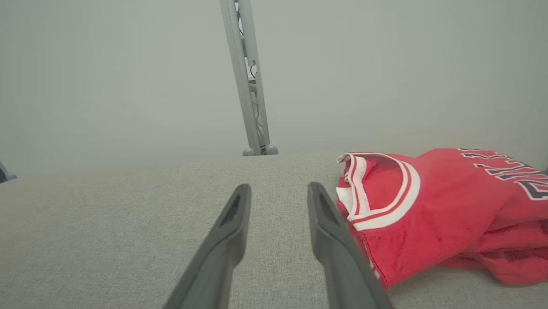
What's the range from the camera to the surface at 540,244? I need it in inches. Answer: About 7.8 in.
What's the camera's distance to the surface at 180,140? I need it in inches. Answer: About 30.8 in.
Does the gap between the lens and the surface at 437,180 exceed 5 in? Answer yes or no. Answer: Yes.
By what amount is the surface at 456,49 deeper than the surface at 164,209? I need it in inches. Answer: About 9.9 in.
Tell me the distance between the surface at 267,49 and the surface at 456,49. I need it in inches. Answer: About 18.8 in.
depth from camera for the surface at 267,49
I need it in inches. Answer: About 25.2 in.
